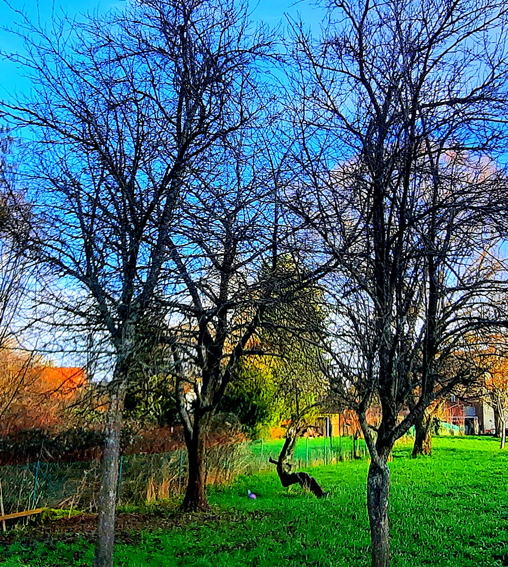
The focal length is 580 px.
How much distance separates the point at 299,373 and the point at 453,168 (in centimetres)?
486

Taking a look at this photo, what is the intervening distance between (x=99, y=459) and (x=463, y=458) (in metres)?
17.5

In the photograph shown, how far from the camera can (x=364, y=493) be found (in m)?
15.5

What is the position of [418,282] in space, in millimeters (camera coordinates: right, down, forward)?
(1879, -12, 6638)

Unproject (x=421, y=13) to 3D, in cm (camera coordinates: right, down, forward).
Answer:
(201, -324, 682)

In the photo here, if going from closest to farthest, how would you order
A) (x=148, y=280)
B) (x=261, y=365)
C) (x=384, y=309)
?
(x=384, y=309) < (x=148, y=280) < (x=261, y=365)

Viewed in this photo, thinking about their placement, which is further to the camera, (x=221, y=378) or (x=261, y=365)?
(x=261, y=365)

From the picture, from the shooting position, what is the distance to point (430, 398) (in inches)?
251

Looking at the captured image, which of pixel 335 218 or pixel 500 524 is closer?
pixel 335 218

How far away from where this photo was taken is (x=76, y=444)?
45.2ft

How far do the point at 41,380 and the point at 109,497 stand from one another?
8.93m

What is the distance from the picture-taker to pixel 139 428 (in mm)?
15225

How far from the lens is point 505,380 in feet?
89.6

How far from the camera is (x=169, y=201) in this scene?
801 centimetres

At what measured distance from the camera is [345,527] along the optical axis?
10830mm

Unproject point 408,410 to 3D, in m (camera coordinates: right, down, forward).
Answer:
(2.05, 1.66, 7.77)

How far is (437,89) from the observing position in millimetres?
6923

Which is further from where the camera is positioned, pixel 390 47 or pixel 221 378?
pixel 221 378

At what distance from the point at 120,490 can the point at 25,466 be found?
2.70m

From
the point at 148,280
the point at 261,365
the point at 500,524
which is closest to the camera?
the point at 148,280

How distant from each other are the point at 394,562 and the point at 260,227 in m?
4.95

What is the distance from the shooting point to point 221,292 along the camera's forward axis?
10136mm

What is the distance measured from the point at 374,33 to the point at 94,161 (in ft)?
13.8
